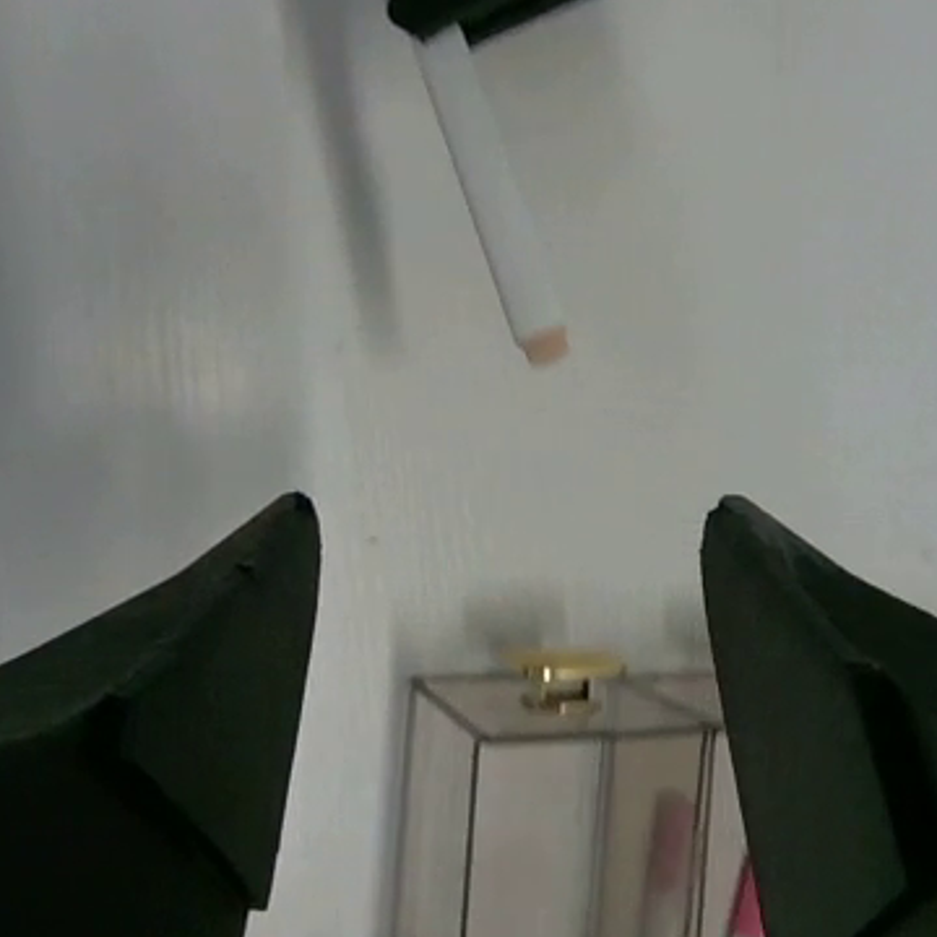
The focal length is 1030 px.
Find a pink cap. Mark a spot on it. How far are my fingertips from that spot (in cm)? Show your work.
Where the fingertips would meet: at (509, 528), depth: about 14.9 cm
Pink cap: at (675, 810), depth: about 38.2 cm
Forward = object depth - fingertip depth = 38.2 - 14.9 = 23.3 cm
Right of the fingertips: about 5.8 cm
Down from the fingertips: about 14.0 cm
Distance = sqrt(forward^2 + right^2 + down^2) = sqrt(23.3^2 + 5.8^2 + 14.0^2) = 27.8 cm
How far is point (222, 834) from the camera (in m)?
0.100
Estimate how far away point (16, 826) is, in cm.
6.0
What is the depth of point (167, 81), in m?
0.310
